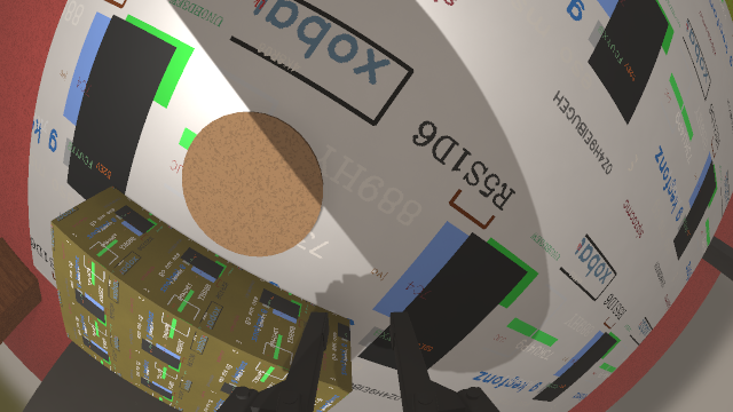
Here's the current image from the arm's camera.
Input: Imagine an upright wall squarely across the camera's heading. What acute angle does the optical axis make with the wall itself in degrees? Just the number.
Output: 22
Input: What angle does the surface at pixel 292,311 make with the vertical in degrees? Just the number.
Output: 0
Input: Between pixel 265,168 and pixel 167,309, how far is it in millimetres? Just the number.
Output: 91
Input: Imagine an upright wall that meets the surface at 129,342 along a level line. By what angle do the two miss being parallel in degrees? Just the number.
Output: 90
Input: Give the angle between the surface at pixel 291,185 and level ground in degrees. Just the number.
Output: 0
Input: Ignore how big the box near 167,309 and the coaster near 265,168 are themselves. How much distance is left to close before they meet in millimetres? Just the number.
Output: 10
